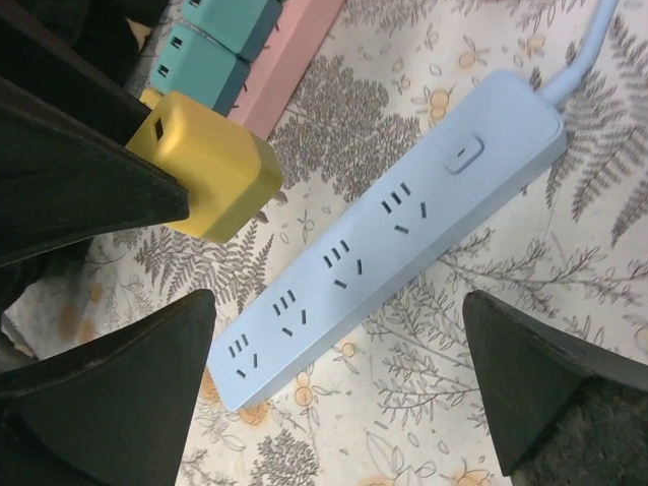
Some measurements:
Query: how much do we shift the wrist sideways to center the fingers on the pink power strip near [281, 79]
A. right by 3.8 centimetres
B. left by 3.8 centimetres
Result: B. left by 3.8 centimetres
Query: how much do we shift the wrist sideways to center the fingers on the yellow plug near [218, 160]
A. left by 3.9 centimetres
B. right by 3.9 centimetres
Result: A. left by 3.9 centimetres
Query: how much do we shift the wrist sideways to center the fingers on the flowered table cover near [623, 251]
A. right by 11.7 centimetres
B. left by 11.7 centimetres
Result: A. right by 11.7 centimetres
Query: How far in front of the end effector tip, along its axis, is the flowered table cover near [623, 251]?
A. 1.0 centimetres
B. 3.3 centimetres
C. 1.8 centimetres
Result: B. 3.3 centimetres
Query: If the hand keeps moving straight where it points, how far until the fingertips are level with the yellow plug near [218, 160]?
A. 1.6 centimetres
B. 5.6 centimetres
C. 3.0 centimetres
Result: C. 3.0 centimetres
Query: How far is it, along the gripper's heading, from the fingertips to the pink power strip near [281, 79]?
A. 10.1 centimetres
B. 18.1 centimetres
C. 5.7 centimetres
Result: B. 18.1 centimetres
